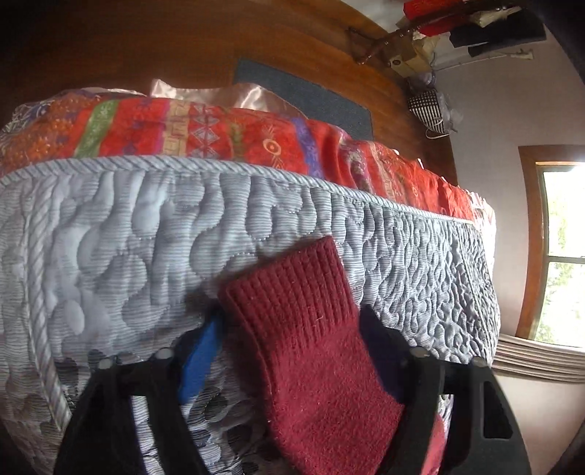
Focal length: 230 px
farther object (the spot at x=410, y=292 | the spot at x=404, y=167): the spot at x=404, y=167
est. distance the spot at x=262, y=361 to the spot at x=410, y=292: 184 mm
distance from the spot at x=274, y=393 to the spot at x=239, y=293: 60 mm
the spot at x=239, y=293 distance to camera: 107 mm
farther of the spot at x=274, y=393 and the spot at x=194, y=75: the spot at x=194, y=75
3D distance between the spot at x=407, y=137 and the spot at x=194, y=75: 1362 mm
